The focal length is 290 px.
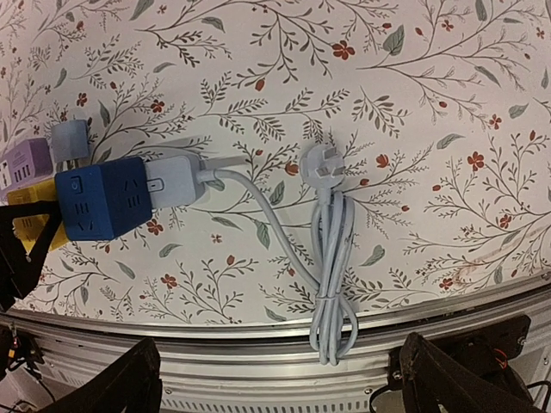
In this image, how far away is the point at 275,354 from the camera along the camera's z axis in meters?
0.310

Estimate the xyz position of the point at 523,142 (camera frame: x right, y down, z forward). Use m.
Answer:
(0.252, -0.064, 0.223)

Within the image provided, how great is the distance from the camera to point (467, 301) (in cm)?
27.1

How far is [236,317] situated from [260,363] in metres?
0.073

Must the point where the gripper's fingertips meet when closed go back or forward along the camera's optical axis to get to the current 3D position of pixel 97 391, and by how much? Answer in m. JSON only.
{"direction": "back", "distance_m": 0.037}

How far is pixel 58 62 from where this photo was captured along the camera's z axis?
0.257m

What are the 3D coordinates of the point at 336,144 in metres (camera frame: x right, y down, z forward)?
(0.052, -0.053, 0.249)

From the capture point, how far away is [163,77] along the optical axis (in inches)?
9.88

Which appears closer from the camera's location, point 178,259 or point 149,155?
point 149,155

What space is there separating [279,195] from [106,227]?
0.493 feet

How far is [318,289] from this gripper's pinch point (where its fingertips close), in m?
0.162

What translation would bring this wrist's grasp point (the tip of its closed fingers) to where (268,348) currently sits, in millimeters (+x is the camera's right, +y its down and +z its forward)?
(-11, 114, 220)

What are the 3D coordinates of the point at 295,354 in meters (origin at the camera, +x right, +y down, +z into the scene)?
(0.022, 0.172, 0.307)

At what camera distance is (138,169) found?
0.760 feet

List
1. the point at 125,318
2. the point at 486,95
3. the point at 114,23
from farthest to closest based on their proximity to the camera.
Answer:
the point at 125,318, the point at 114,23, the point at 486,95

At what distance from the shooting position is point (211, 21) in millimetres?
234

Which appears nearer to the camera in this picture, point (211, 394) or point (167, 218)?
point (167, 218)

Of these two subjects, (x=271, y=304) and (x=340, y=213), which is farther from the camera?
(x=271, y=304)

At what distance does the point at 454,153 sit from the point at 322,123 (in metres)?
0.128

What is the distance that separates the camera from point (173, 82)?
9.89 inches

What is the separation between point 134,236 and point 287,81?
223 mm

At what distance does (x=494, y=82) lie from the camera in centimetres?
21.5

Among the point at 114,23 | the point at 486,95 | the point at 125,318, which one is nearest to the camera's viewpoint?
the point at 486,95

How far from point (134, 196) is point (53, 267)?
0.788 ft

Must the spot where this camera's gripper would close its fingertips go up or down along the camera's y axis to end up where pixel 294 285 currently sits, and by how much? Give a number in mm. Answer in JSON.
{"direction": "down", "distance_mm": 27}

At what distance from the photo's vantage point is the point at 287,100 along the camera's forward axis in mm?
245

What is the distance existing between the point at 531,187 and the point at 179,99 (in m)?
0.373
